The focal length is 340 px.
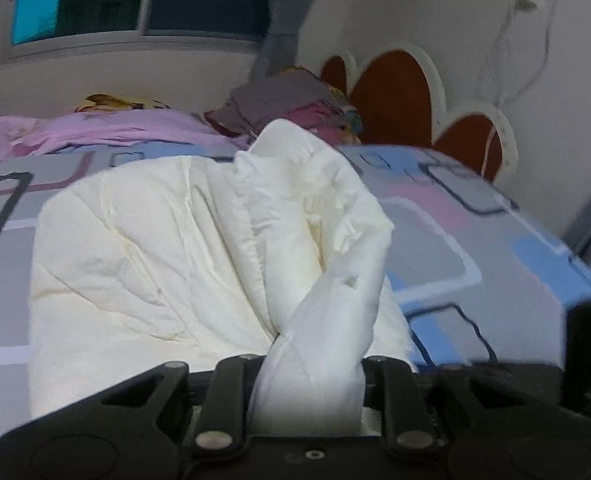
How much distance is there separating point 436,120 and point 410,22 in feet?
2.015

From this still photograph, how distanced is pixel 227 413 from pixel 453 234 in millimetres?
596

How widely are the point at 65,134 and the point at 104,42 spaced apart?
1.193 metres

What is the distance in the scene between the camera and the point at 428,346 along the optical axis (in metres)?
0.344

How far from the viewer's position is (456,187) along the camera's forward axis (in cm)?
78.8

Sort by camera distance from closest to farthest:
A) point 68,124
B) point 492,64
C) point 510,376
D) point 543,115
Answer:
point 510,376 < point 68,124 < point 543,115 < point 492,64

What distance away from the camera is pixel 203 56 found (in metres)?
1.697

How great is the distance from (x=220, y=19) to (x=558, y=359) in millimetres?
2105

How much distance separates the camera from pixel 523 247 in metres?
0.608

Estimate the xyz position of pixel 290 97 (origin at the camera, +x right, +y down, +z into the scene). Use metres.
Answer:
(-0.031, -0.681, 1.532)

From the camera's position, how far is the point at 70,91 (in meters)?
1.424

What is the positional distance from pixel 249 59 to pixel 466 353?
1971 millimetres

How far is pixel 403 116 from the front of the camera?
1442mm

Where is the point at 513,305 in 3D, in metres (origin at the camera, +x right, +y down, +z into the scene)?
(0.334, 0.096, 0.439)

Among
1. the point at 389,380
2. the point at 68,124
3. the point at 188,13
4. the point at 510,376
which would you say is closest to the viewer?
the point at 389,380

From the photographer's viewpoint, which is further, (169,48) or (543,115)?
(169,48)

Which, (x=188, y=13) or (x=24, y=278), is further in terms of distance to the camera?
(x=188, y=13)

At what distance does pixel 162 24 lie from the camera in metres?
1.520

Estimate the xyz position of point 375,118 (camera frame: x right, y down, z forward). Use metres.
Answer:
(0.389, -0.610, 1.587)

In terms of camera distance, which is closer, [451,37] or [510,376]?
[510,376]

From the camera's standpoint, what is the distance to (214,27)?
1.661 m

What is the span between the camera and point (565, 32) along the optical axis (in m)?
0.748

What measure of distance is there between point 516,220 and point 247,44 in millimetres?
1754
